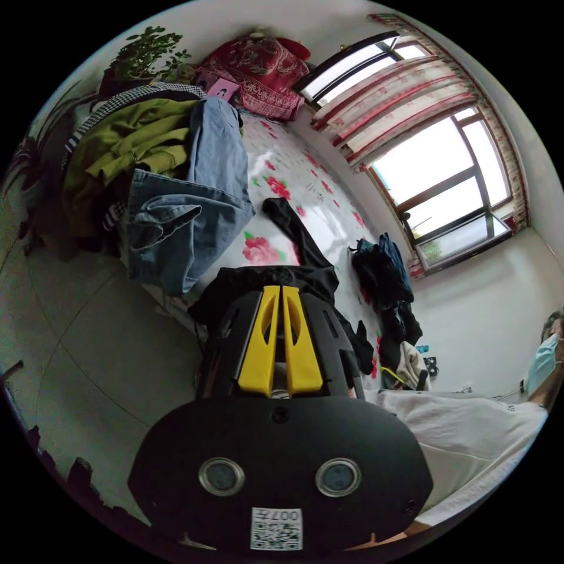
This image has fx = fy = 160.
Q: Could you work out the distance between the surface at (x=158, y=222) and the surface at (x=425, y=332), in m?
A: 2.536 meters
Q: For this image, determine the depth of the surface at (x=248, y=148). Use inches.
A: 27.9 inches
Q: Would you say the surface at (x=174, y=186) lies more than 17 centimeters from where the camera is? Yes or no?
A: yes
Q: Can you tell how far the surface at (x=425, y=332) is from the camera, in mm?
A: 1583 millimeters
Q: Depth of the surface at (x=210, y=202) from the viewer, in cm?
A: 32.0 centimeters
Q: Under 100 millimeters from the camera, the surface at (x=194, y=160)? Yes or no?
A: no
